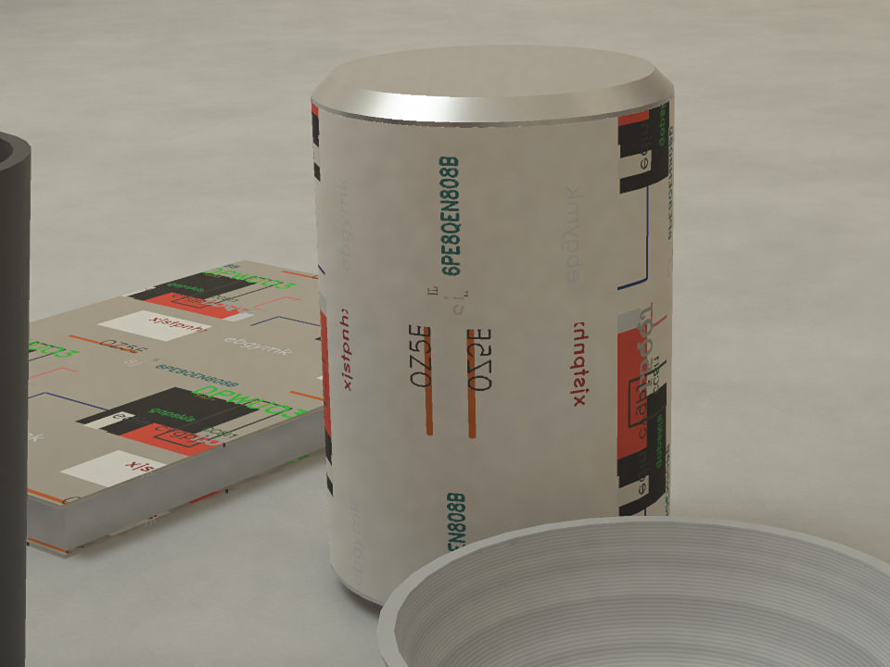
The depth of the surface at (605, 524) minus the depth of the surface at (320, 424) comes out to -13.2 cm.
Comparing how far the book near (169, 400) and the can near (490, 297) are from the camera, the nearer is the can.
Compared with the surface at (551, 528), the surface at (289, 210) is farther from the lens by 40.0 cm.
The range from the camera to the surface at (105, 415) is 50.9 cm.
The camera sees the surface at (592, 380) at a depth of 39.7 cm.
